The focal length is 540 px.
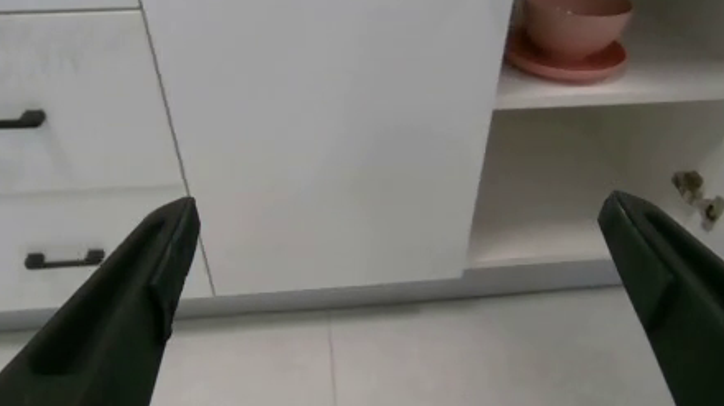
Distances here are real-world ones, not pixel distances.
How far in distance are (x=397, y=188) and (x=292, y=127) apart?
16.8 cm

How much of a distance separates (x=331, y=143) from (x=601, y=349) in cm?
57.0

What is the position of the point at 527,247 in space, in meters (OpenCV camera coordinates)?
(0.275, 0.075, 0.892)

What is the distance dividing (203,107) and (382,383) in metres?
0.485

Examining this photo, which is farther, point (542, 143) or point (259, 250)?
point (542, 143)

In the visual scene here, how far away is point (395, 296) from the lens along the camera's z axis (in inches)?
36.82

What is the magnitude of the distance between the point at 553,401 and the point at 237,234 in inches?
21.11

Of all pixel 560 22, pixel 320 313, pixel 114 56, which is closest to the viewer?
pixel 114 56

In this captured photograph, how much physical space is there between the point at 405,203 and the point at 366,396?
12.01 inches

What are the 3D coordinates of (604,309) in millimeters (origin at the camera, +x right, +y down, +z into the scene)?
(428, 189, 934)

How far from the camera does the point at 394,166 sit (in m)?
0.715

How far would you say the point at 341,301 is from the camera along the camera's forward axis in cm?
92.3

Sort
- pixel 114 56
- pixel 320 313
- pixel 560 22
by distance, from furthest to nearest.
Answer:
pixel 320 313
pixel 560 22
pixel 114 56

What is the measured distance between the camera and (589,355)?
863 millimetres

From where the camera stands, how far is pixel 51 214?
69.8 centimetres

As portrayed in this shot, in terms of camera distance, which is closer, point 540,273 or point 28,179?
point 28,179

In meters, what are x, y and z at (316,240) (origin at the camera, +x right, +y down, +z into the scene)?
(-0.065, 0.055, 0.770)

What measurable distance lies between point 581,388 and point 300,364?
44.5 cm

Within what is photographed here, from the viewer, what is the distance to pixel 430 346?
87.3cm

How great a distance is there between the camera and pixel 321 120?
66.0 centimetres

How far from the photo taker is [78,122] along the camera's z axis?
62.8cm

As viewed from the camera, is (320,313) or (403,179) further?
(320,313)

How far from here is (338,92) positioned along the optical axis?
64.3 centimetres
